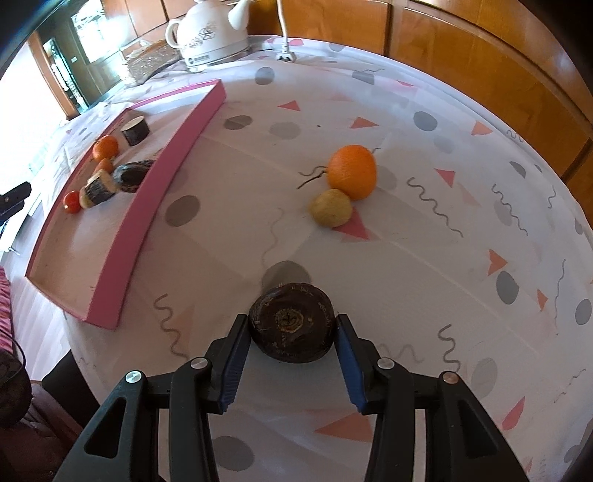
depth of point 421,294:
14 cm
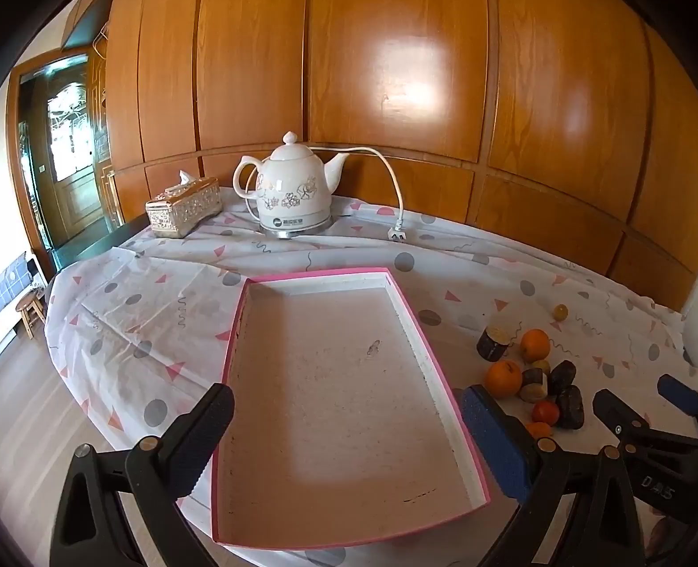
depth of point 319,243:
47 cm
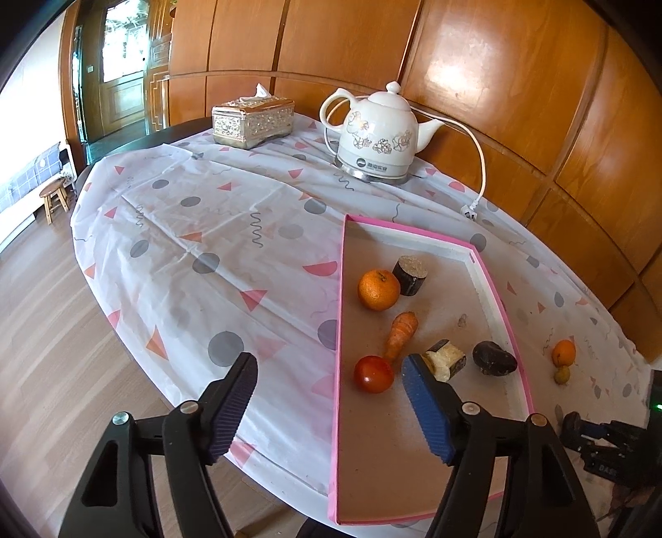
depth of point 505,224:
45 cm
